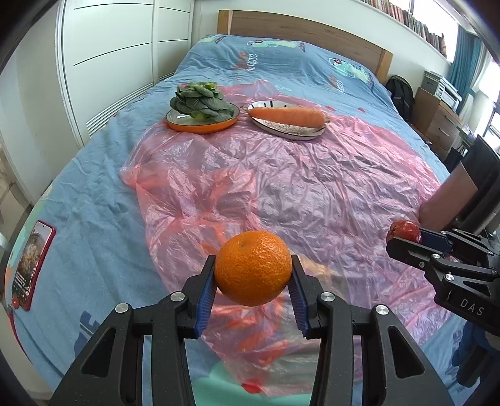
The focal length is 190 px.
**Question:** After img = np.flipud(img), which side of the carrot is the small red fruit @ 403,229 on, right or left?
**Answer:** right

**Question:** If the carrot slides right in the image, does the sideways gap between it and the small red fruit @ 403,229 get smaller?
**Answer:** yes

**Question:** If the picture loses rows of pixels from its top, does the tangerine @ 252,269 outlast the carrot?
**Answer:** yes

